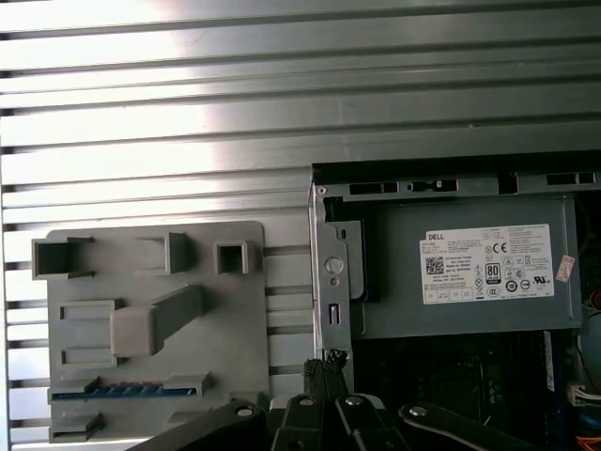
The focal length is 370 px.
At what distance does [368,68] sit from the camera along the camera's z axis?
37.9 cm

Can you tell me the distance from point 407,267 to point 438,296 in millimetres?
25

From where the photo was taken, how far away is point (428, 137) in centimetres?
37.6

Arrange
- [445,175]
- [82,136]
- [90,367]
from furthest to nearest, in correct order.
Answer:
[82,136], [90,367], [445,175]

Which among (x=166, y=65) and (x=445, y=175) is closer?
(x=445, y=175)

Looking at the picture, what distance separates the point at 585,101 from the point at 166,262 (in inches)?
17.38

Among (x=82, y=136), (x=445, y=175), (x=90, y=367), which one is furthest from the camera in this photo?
(x=82, y=136)

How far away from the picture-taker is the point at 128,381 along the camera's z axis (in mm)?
365

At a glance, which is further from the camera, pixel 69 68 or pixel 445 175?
pixel 69 68

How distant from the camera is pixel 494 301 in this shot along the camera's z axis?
0.708 ft

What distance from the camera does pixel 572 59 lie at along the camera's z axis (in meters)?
0.376

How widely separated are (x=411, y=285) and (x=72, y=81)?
15.38 inches

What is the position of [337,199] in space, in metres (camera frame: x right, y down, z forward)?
(0.021, -0.017, 0.208)

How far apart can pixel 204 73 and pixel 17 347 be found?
340mm

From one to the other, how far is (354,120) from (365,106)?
0.019 metres

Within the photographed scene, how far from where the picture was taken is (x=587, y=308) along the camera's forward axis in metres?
0.358

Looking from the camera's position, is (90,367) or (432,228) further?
(90,367)

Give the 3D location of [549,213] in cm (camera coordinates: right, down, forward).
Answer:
(14.7, -1.0, 21.7)

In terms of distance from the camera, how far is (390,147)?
376 mm

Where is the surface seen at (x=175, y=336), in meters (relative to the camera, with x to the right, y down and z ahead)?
(-0.122, 0.105, 0.366)

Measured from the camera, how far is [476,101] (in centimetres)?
37.6

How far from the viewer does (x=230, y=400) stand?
0.364m

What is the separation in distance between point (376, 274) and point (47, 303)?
34.6cm
